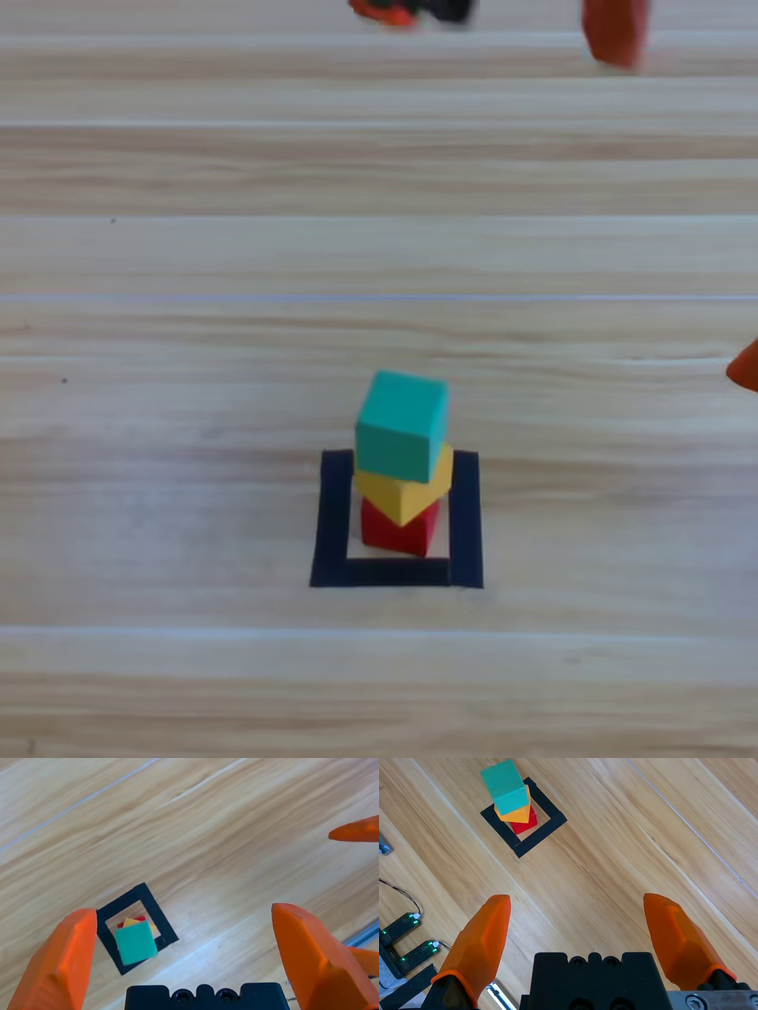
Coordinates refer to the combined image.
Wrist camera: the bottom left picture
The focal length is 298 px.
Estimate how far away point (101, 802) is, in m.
0.452
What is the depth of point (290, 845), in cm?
46.6
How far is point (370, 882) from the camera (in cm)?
47.1
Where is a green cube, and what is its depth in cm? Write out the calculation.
Pixel: (135, 945)
Endpoints: (131, 925), (141, 961)
Apparent size = √((141 − 131)² + (961 − 925)²) = 37 px
Real size ≈ 4.1 cm
Distance from the camera = focal length × real size ÷ apparent size = 298 × 4.1 ÷ 37 = 33.0 cm
